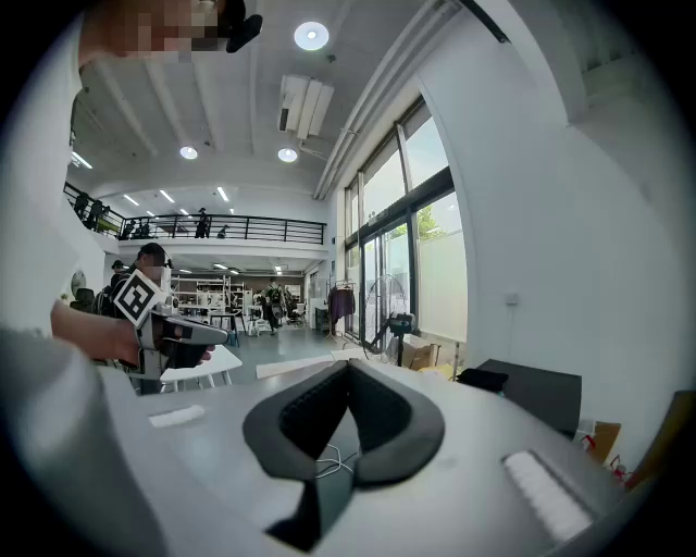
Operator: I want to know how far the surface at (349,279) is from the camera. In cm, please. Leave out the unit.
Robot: 429.6
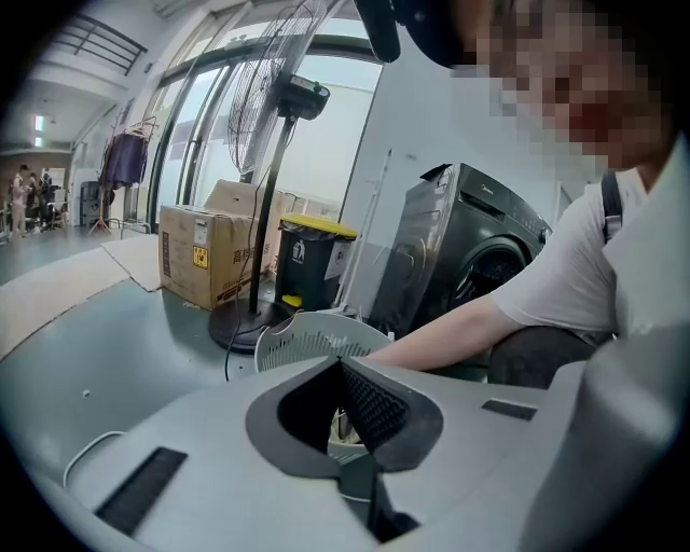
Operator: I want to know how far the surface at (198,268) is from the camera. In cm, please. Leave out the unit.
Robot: 62.9
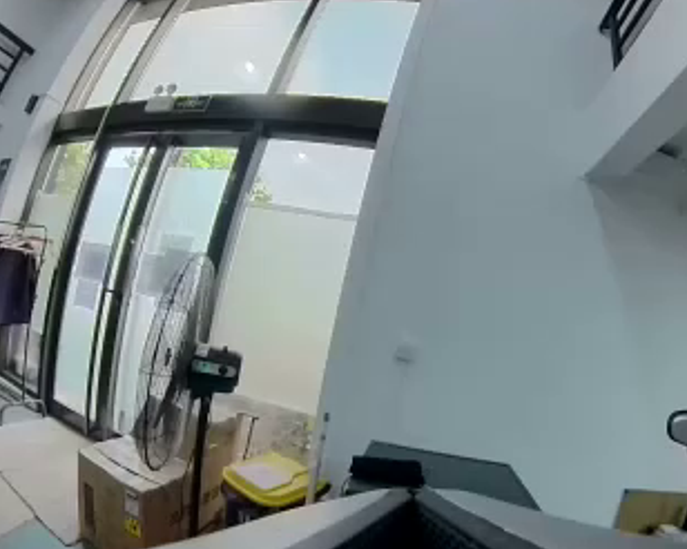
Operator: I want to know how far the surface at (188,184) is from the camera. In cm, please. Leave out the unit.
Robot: 245.8
